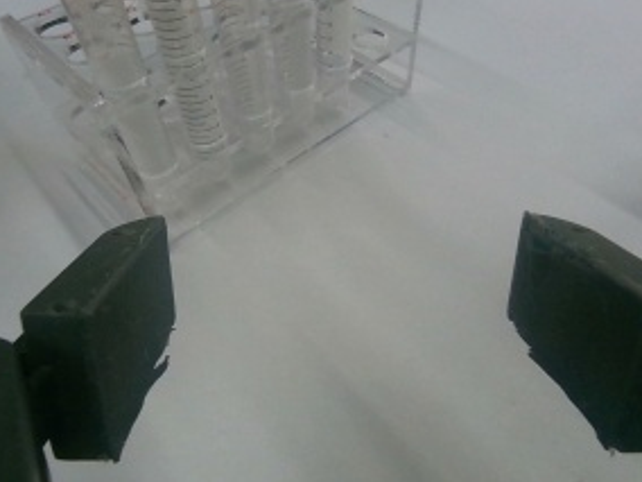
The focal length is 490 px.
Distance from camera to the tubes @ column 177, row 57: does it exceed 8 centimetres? Yes.
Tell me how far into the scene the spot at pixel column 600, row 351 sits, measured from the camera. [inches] 2.9 inches.
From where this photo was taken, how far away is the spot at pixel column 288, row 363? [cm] 17.0 centimetres.
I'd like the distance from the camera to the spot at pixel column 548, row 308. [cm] 8.6 centimetres.
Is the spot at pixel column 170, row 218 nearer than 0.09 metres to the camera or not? No.
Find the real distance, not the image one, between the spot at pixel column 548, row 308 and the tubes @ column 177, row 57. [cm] 13.9 centimetres.
